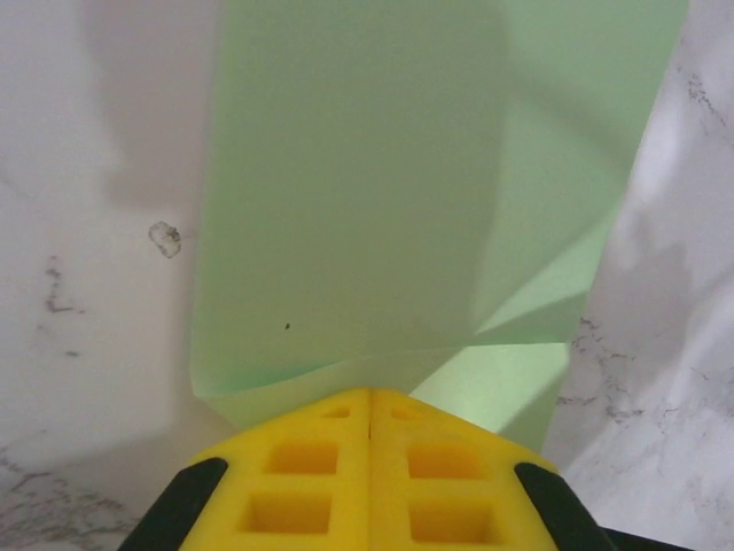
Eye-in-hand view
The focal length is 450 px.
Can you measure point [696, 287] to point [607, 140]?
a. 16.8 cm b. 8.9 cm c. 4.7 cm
b
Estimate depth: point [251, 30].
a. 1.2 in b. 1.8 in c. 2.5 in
c
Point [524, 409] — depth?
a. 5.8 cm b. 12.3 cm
b
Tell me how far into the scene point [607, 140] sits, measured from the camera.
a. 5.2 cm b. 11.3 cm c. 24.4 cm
b
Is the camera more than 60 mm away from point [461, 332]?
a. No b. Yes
b
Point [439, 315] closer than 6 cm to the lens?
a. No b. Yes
a
